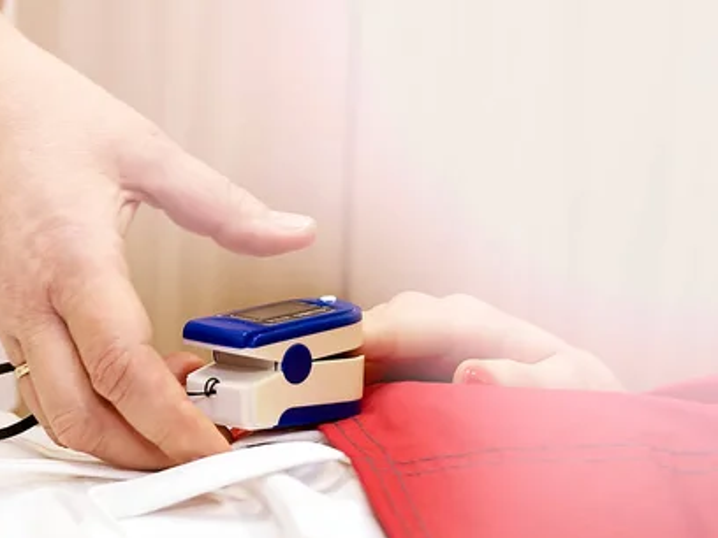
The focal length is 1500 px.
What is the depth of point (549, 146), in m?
0.572
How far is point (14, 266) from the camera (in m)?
0.488
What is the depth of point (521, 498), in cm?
41.1
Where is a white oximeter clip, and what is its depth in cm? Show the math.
Pixel: (278, 364)
Edges: (187, 378), (361, 356)
Span in pixels = sqrt((361 - 187)**2 + (378 - 356)**2) = 175 px
Physical span ~ 5.6 cm
Depth = focal length * physical span / span in pixels = 1500 * 5.6 / 175 = 48.0 cm
